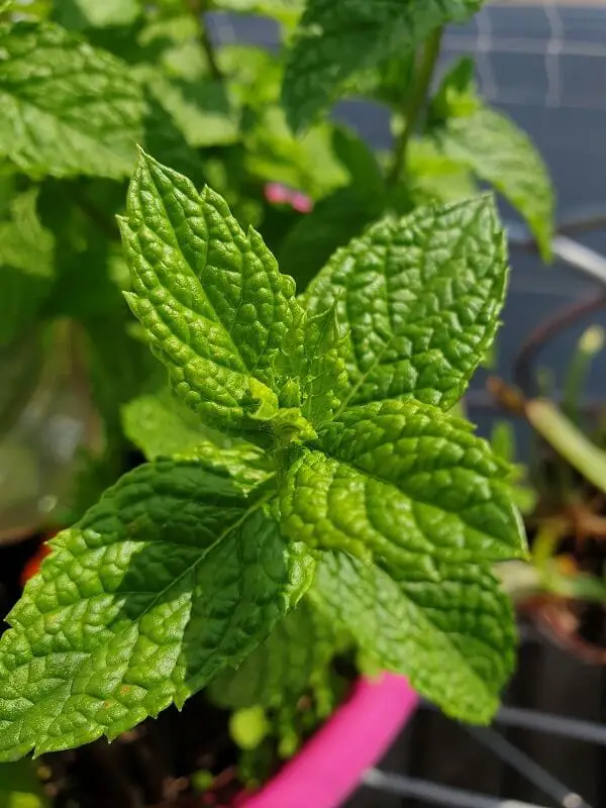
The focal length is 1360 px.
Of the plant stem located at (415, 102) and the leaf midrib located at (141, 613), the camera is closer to the leaf midrib.
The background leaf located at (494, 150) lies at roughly 10.0 in from the camera.
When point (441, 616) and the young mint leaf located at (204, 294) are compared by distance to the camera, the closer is the young mint leaf located at (204, 294).
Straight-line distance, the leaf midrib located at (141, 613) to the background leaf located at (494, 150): 4.6 in.
